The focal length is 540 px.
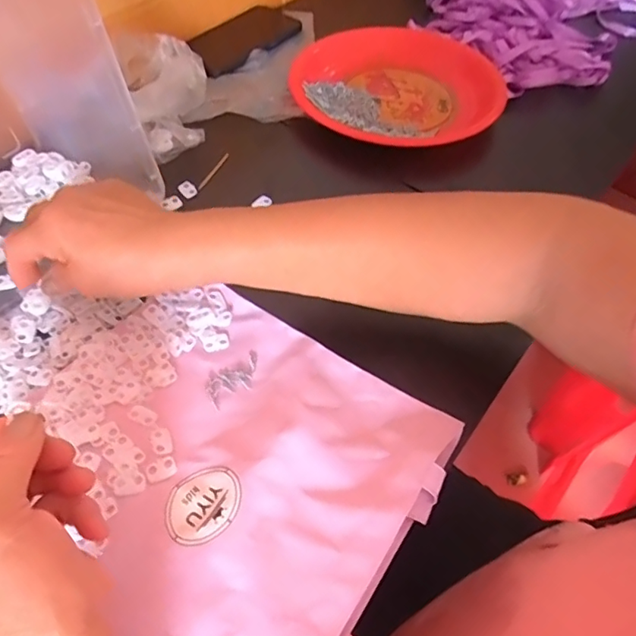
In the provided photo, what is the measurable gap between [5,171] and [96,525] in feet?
1.21

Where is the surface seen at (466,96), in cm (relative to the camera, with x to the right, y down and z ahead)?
(16.4, -24.4, 59.2)

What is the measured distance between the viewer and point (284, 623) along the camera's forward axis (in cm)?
26.7

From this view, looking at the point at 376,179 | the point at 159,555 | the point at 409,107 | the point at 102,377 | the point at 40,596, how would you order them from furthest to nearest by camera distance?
the point at 409,107, the point at 376,179, the point at 102,377, the point at 159,555, the point at 40,596

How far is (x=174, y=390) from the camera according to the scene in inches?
14.48

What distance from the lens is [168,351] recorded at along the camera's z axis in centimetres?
38.5

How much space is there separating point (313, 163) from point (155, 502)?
1.222 ft

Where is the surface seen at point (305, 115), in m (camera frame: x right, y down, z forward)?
(-0.013, -0.211, 0.559)

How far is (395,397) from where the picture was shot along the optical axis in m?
0.36

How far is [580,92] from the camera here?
0.64 metres

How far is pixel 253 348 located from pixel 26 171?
0.28 m

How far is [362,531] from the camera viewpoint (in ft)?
0.97

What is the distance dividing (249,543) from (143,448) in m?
0.10

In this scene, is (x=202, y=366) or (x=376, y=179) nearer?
(x=202, y=366)

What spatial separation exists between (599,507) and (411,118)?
0.80 meters

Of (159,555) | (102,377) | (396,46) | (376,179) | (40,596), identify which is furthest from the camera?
(396,46)

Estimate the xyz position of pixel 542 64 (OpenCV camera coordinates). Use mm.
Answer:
(262, -296, 627)

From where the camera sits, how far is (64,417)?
13.64 inches

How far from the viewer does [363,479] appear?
315 millimetres

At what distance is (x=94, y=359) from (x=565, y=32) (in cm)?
67.2

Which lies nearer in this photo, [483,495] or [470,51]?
[483,495]

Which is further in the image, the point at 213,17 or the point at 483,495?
the point at 213,17

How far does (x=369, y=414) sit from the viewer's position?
354 millimetres
